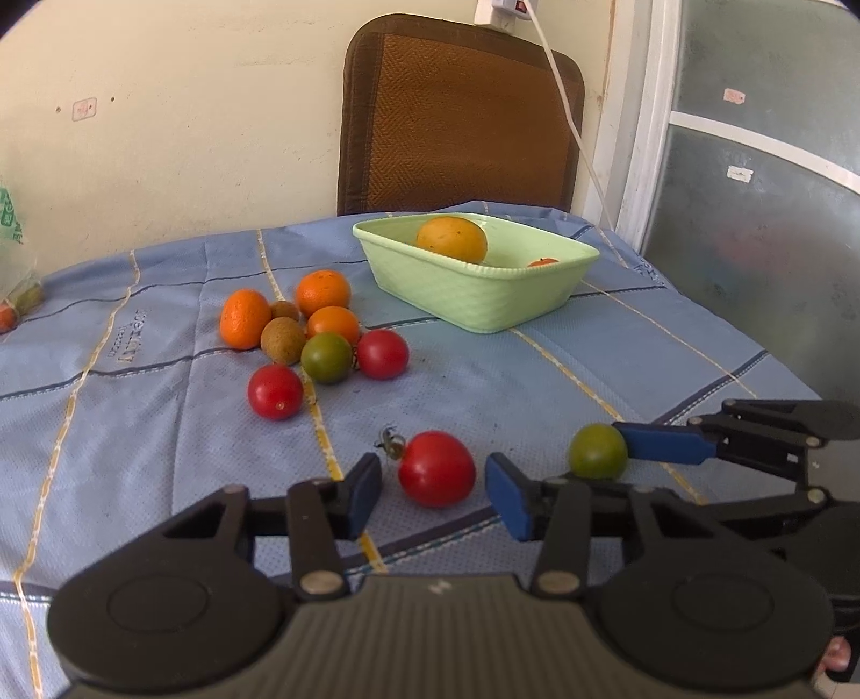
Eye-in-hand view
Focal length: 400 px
Q1. The pale green basket seen at (497, 294) is the destination. Which way should the large orange fruit seen at (332, 319) be pushed: left or right? Format: JSON
A1. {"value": "right"}

Q2. width of the red tomato seen at (437, 469) more than 70 mm? Format: JSON
A2. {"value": false}

Q3. i want the pale green basket seen at (497, 294) where the red tomato seen at (437, 469) is. how far left/right, up/down and forward/back in camera terms? [mm] Positive means left and down and forward. Format: JSON
A3. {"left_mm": 39, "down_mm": 85, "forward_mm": -115}

Q4. Against the large orange fruit seen at (332, 319) as a reference, what is the depth of the red tomato seen at (437, 469) relative to the camera? Answer farther or closer. Format: JSON
A4. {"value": "closer"}

Q5. Which is it in the photo: is the red tomato seen at (437, 469) up or down from the large orange fruit seen at (332, 319)? Format: JSON
A5. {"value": "down"}

